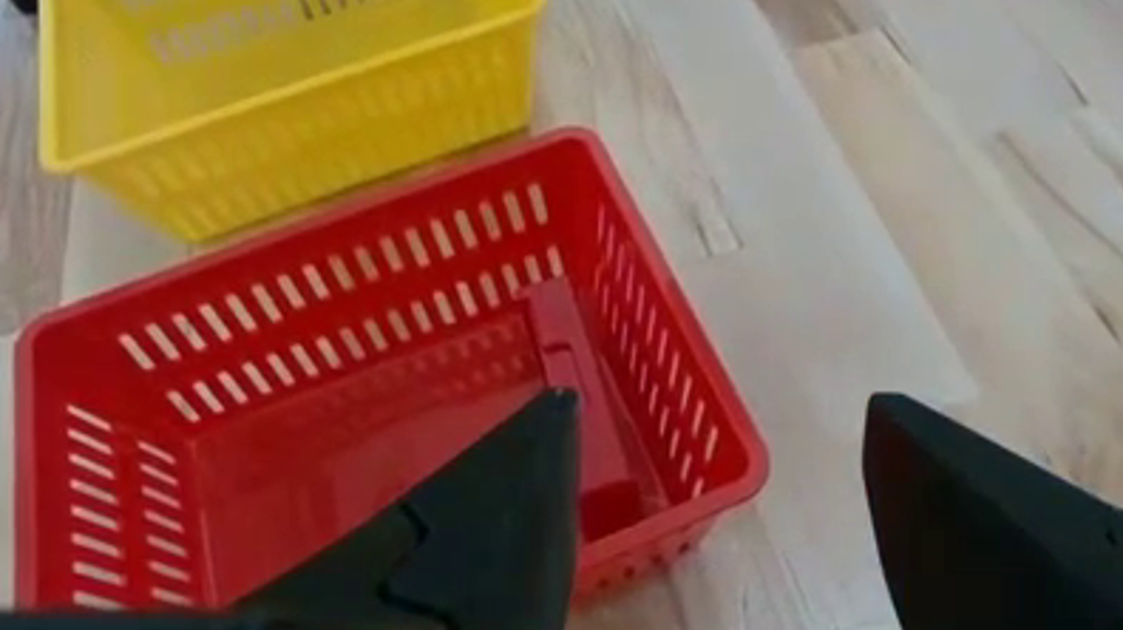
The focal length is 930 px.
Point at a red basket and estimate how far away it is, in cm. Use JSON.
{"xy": [370, 395], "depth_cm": 26.9}
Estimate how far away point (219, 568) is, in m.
0.243
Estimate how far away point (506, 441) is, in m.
0.090
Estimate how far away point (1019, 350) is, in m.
0.262
